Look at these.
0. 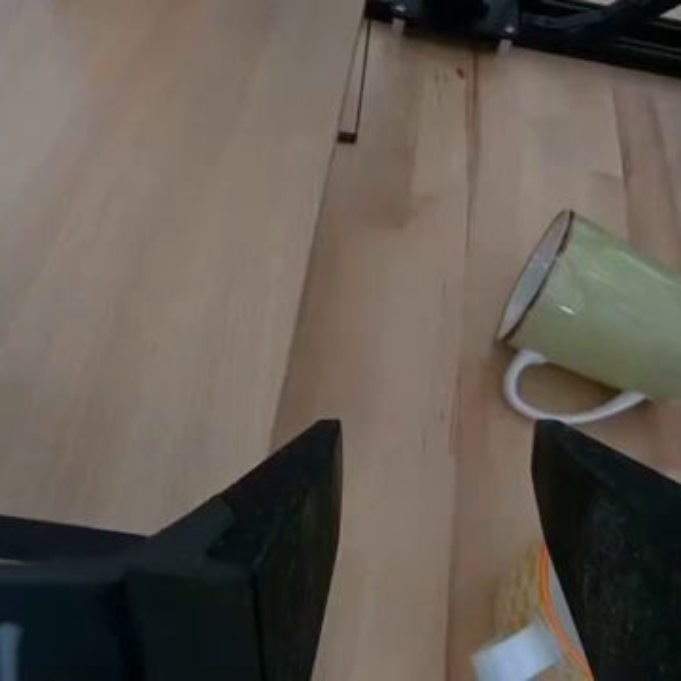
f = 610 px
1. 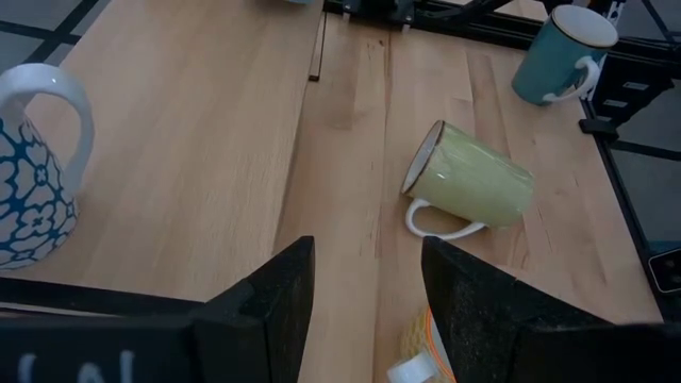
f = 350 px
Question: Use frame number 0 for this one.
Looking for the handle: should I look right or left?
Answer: right

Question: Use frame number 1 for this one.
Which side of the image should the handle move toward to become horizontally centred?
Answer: right

